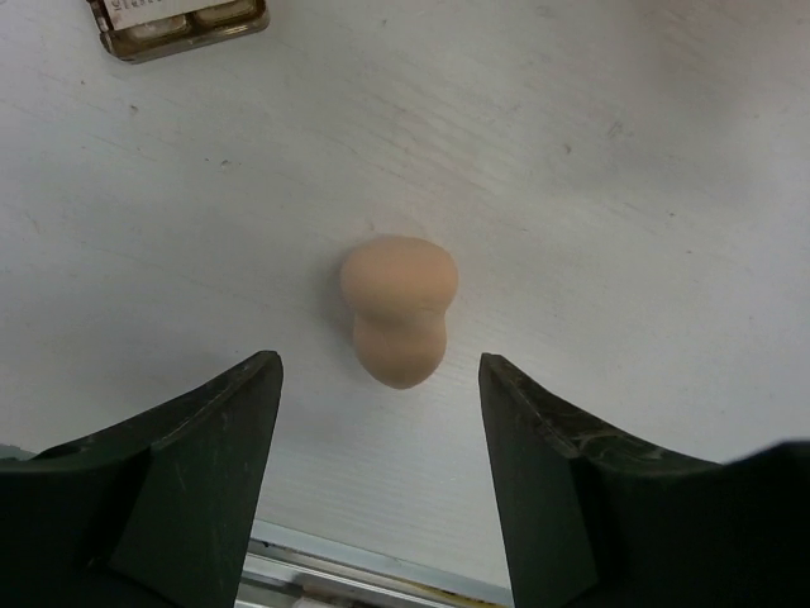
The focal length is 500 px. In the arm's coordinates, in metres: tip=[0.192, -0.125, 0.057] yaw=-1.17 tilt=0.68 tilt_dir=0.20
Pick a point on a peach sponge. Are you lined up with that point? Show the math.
Peach sponge: at (396, 310)
Going straight down, the gripper lands at: (372, 348)
Gap right in the picture ≈ 0.007 m
Gap up in the picture ≈ 0.014 m
Picture right, in the arm's axes = (cos(yaw), sin(yaw)) = (cos(-1.17), sin(-1.17)) = (0.390, -0.921)
Picture up, in the arm's axes = (-sin(yaw), cos(yaw)) = (0.921, 0.390)
Move = gap right · picture right + gap up · picture up = 0.007 · (0.390, -0.921) + 0.014 · (0.921, 0.390) = (0.016, -0.001) m
Goal = tip + move = (0.192, -0.125) + (0.016, -0.001) = (0.208, -0.126) m
Length of the move = √(0.016² + (-0.001)²) = 0.016 m
Lined up (within 0.02 m)? 0.016 < 0.02, so yes
